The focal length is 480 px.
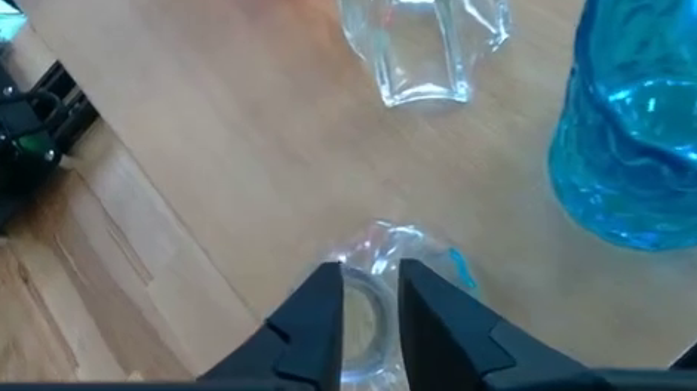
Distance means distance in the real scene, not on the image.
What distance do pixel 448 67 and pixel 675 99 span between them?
0.111 metres

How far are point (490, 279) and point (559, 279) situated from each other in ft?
0.076

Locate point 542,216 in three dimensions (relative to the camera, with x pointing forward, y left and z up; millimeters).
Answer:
(179, -70, -8)

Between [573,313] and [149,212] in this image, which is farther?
[149,212]

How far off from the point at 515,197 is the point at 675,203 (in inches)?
2.73

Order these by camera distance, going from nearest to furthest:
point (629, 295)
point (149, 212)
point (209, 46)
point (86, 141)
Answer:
1. point (629, 295)
2. point (209, 46)
3. point (149, 212)
4. point (86, 141)

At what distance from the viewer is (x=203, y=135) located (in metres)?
0.233

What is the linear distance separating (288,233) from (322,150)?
39mm

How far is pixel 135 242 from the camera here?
16.10 inches

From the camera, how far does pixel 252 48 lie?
237mm

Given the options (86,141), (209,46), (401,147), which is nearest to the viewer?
(401,147)

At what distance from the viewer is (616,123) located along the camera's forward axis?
0.104 meters

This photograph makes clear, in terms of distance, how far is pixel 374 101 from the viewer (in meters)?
0.210

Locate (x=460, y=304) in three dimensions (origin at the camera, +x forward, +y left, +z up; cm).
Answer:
(8.3, -1.9, -1.9)

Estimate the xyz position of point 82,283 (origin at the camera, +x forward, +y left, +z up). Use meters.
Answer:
(0.416, 0.238, -0.079)

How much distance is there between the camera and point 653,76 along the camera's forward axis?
0.329 ft

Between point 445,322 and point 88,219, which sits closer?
point 445,322

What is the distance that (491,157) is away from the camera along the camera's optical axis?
189 mm

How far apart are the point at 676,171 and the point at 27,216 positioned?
52.2 cm

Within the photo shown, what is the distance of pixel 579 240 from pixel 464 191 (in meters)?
0.043

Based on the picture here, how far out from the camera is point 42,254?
0.438 m

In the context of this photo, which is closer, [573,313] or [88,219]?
[573,313]

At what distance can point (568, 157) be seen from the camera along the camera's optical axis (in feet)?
0.489
